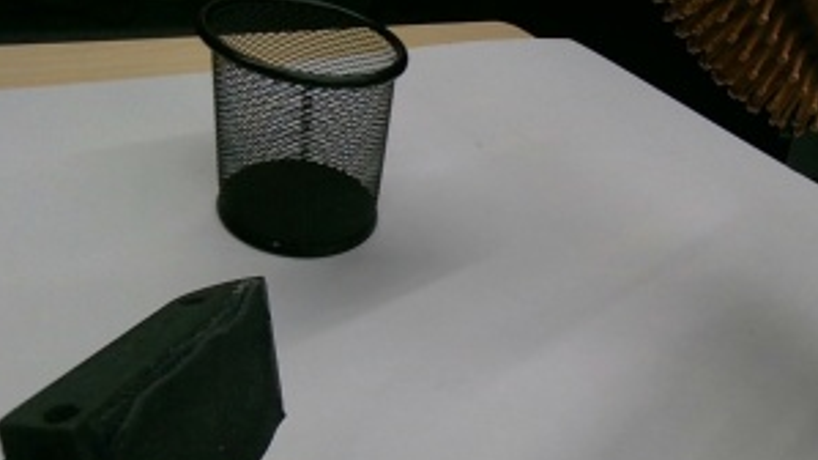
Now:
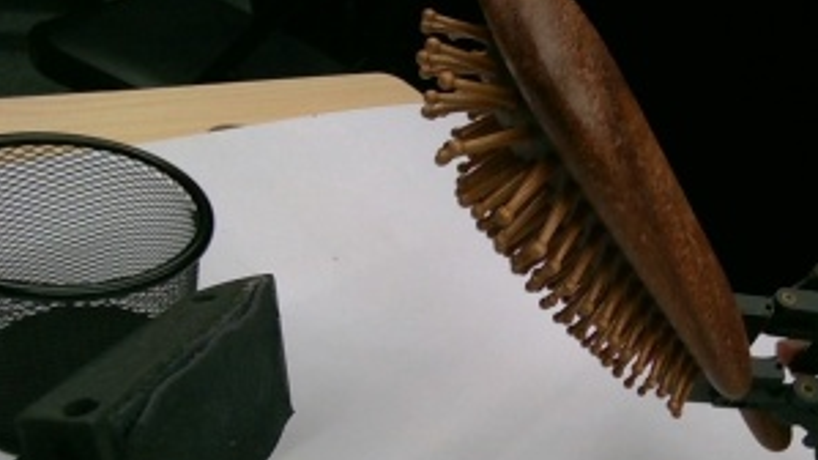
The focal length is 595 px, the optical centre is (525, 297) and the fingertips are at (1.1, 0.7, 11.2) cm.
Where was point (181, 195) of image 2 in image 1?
[378, 40]
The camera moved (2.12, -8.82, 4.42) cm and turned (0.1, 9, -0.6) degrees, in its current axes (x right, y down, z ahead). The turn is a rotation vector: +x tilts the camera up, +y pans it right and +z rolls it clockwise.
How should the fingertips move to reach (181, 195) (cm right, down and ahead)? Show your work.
Same point in image 1: (378, 40)
Lens distortion: small
Corrected for the turn = (378, 40) rotated by (-0.1, -9, 0.6) degrees = (277, 25)
Disparity in y = 25 - 195 = -170 px
Pixels from centre = 25 - 297 = -272 px
Depth = (focal length * move down - pixels from centre * move ahead) / disparity = (595 * (-8.82) - (-272) * 4.42) / (-170) = (-5247.9 - (-1202.24)) / (-170) = -4045.66 / (-170) = 23.8 cm
Right of the camera = (x - centre x) * depth / focal length = (181 - 525) * 23.8 / 595 = -13.8 cm
Down from the camera = (y - centre y) * depth / focal length = (195 - 297) * 23.8 / 595 = -4.1 cm
From the fingertips = (right, down, depth) - fingertips = (-13.8, -4.1, 23.8) - (1.1, 0.7, 11.2) = (-14.9, -4.8, 12.6) cm
Between the fingers? no
